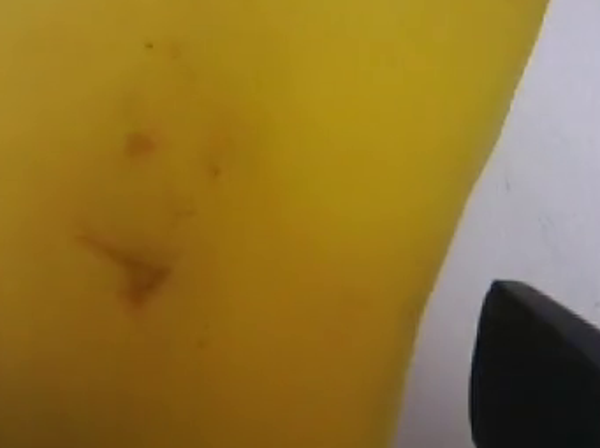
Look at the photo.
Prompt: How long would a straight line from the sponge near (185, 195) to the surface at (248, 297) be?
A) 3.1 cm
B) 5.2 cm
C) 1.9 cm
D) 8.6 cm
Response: C) 1.9 cm

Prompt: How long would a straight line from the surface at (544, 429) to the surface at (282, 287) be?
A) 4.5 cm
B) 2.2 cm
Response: A) 4.5 cm

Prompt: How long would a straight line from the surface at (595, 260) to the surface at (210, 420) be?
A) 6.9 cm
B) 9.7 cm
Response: B) 9.7 cm

